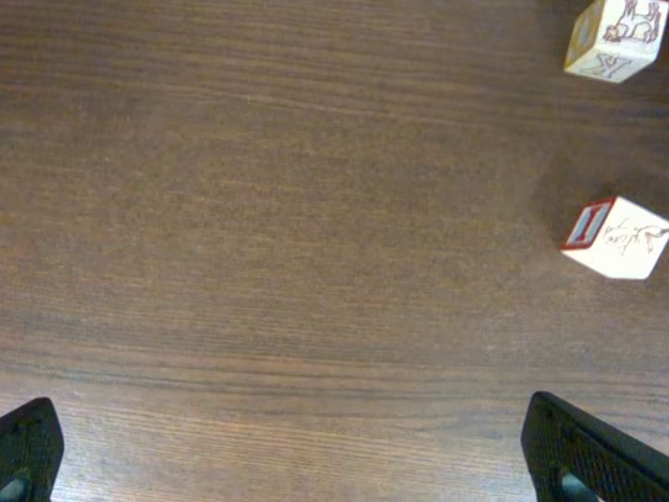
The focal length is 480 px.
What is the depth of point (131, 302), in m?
0.27
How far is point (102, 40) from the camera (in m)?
0.27
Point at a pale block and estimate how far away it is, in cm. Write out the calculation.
Position in the image: (620, 234)
Endpoints: (600, 271), (635, 205)
Size in pixels = √((635 - 600)² + (271 - 205)²) = 75 px
Real size ≈ 3.6 cm
Distance from the camera = focal length × real size / size in pixels = 480 × 3.6 / 75 = 23.0 cm
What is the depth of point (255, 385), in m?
0.26
